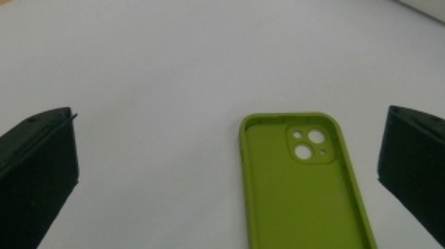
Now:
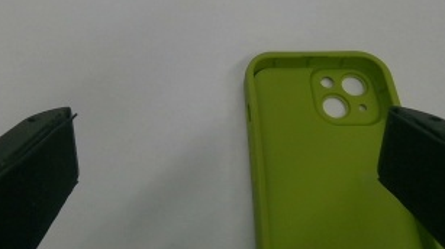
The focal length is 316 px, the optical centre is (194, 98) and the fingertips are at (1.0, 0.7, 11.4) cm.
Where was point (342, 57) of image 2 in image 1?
[307, 116]
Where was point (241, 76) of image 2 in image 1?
[236, 131]
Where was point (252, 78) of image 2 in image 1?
[244, 132]
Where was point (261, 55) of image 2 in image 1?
[250, 116]
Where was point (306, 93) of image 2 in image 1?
[283, 142]
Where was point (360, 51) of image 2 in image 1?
[319, 112]
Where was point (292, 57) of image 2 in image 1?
[271, 117]
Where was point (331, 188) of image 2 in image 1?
[301, 209]
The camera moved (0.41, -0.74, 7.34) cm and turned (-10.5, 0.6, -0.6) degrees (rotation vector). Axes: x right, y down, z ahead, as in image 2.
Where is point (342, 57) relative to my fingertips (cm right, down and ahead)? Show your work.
In image 1: (307, 116)
Lens distortion: small
With the camera's turn undone = (307, 116) rotated by (10.5, -0.6, 0.6) degrees = (304, 59)
Shift in x = 304 - 342 = -38 px
Pixels from centre = 304 - 194 = 110 px
Depth = (focal length × move right - pixels from centre × move ahead) / shift = (316 × 0.41 - 110 × 7.34) / (-38) = (129.56 - 807.4) / (-38) = -677.84 / (-38) = 17.8 cm
Right of the camera = (x - centre x) × depth / focal length = (342 - 194) × 17.8 / 316 = 8.3 cm
Down from the camera = (y - centre y) × depth / focal length = (57 - 98) × 17.8 / 316 = -2.3 cm
From the fingertips = (right, down, depth) - fingertips = (8.3, -2.3, 17.8) - (1.0, 0.7, 11.4) = (7.3, -3.0, 6.4) cm
Between the fingers? no
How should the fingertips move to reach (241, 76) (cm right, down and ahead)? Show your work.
In image 1: (236, 131)
Lens distortion: small
With the camera's turn undone = (236, 131) rotated by (10.5, -0.6, 0.6) degrees = (232, 73)
Shift in x = 232 - 241 = -9 px, too small to triangulate
Depth by eye ≈ 17.9 cm
Right of the camera = (x - centre x) × depth / focal length = (241 - 194) × 17.9 / 316 = 2.7 cm
Down from the camera = (y - centre y) × depth / focal length = (76 - 98) × 17.9 / 316 = -1.2 cm
From the fingertips = (right, down, depth) - fingertips = (2.7, -1.2, 17.9) - (1.0, 0.7, 11.4) = (1.7, -1.9, 6.5) cm
Between the fingers? no
